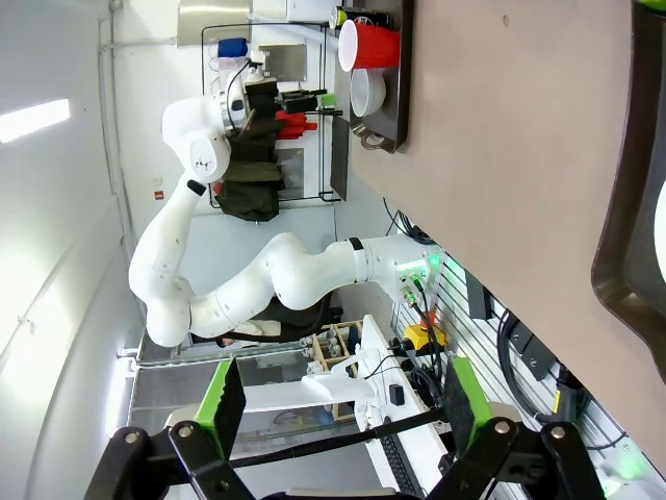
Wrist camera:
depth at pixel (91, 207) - 3.04 m
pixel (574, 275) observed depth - 0.33 m
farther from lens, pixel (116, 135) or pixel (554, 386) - pixel (116, 135)
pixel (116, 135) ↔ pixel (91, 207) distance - 0.95 m
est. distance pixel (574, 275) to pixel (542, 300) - 0.06 m
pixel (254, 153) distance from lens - 4.29 m
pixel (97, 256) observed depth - 3.12 m
